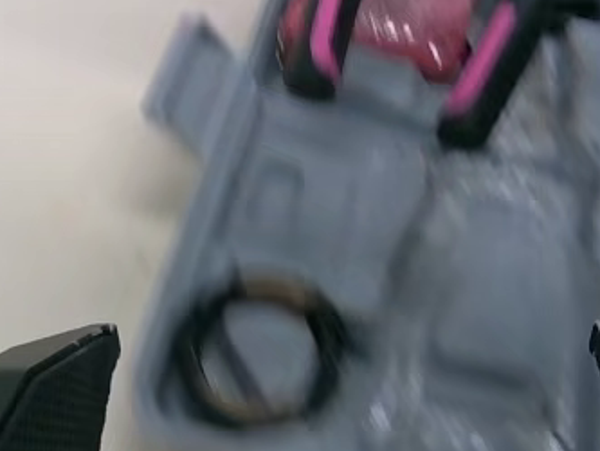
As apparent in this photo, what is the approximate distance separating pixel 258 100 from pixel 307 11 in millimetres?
51

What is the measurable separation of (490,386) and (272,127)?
0.11 m

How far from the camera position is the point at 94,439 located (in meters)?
0.09

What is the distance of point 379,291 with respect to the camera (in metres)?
0.21

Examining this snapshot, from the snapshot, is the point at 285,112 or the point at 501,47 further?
the point at 285,112

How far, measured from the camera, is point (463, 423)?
0.19 m

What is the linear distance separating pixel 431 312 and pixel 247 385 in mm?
62

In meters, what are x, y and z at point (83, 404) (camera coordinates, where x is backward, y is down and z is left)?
(-0.086, 0.022, 0.027)

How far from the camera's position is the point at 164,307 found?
0.19 metres

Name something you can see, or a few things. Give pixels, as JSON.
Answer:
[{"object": "pink tape measure", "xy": [411, 0]}]

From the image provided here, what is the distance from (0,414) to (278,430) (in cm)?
12.0

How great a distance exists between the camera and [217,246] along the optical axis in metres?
0.21

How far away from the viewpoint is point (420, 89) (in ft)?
0.81

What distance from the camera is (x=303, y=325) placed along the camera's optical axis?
19.8 cm

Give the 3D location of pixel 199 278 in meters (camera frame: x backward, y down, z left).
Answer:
(-0.198, 0.015, 0.028)

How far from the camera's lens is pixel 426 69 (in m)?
0.25
